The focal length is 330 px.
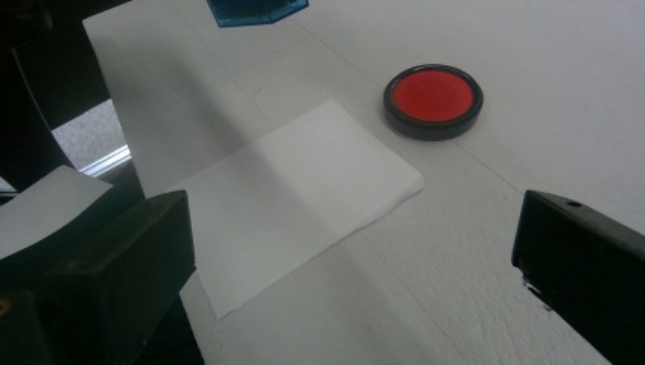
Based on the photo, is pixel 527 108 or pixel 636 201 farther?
pixel 527 108

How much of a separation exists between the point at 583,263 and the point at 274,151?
201 mm

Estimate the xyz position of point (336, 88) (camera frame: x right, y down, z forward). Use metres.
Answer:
(0.013, -0.077, 0.275)

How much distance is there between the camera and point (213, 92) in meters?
0.30

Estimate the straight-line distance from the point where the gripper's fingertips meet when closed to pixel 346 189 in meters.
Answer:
0.10

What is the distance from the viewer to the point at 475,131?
22.7 cm

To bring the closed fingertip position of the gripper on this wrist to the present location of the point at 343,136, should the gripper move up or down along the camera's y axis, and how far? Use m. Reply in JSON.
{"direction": "up", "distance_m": 0.040}

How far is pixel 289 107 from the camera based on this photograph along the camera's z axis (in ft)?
0.89

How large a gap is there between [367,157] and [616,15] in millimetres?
250

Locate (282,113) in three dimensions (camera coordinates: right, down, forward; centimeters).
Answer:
(-3.2, -5.6, 26.8)

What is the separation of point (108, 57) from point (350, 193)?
0.33 meters

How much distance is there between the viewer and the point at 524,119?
0.745 feet

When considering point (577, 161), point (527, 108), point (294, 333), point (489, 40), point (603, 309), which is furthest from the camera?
point (489, 40)

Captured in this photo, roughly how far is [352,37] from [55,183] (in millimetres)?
302

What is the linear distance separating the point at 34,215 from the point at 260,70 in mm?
224

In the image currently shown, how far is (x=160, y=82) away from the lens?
31.9 centimetres

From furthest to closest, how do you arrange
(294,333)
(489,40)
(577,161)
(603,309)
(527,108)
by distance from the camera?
(489,40), (527,108), (577,161), (294,333), (603,309)

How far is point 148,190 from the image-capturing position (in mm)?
243

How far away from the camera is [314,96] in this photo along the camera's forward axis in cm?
27.4

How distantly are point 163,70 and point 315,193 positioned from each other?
22.5 cm

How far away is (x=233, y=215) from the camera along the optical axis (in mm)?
218

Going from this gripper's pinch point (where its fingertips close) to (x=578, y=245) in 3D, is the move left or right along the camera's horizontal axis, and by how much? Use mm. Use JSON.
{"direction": "right", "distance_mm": 48}

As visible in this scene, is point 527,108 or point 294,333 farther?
point 527,108

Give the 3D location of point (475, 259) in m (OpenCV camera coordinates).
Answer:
(0.083, 0.042, 0.178)

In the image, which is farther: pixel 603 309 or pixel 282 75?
pixel 282 75

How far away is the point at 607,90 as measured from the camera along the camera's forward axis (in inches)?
9.06

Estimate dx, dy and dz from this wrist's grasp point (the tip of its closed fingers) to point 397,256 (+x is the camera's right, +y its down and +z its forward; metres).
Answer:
(0.034, 0.035, 0.073)
